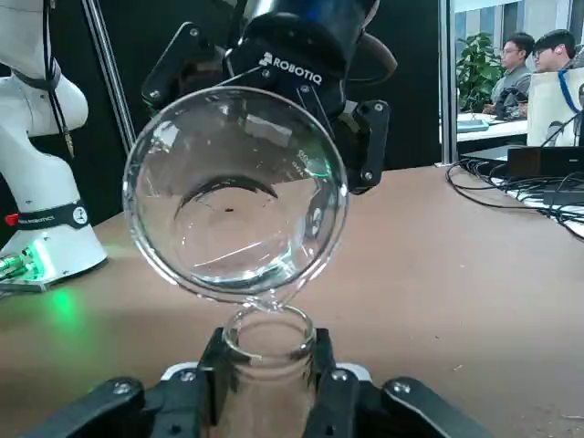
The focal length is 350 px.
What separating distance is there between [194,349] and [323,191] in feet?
1.125

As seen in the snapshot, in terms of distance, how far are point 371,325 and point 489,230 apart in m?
0.374

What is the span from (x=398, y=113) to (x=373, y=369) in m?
1.050

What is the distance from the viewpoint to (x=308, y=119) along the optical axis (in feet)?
0.620

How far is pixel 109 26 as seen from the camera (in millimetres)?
1215

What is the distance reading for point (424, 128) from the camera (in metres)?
1.242

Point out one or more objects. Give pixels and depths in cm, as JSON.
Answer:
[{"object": "liquid", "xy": [233, 263], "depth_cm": 18.1}]

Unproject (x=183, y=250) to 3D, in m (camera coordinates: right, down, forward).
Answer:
(-0.055, 0.015, 0.178)

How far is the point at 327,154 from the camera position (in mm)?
190

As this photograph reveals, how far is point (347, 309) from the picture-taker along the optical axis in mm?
487

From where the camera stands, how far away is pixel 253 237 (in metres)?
0.191

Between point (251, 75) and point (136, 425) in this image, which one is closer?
point (136, 425)

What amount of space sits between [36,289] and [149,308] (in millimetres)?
304

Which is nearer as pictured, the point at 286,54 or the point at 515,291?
the point at 286,54

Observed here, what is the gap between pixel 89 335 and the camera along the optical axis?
512 mm

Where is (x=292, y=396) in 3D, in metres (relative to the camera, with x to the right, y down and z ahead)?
(0.000, 0.070, 0.139)

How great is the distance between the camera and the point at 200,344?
0.456 metres

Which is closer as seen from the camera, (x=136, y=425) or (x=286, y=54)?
(x=136, y=425)
